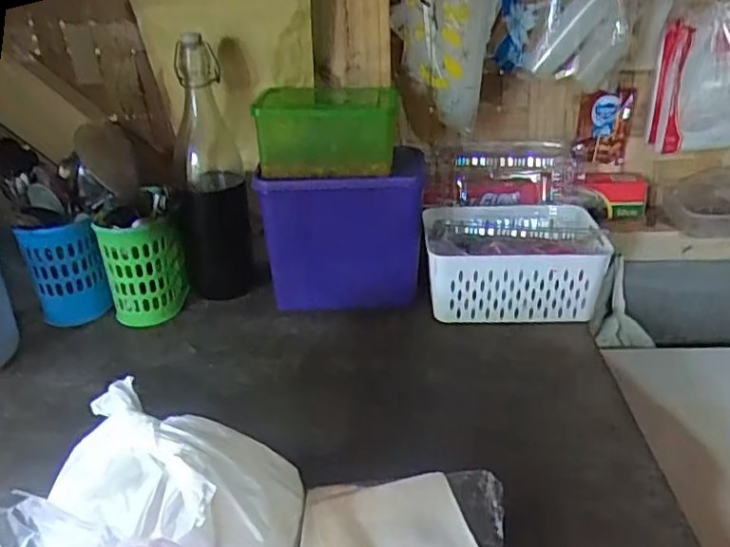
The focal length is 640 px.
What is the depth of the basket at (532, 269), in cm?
77.7
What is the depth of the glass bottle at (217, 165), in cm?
78.2
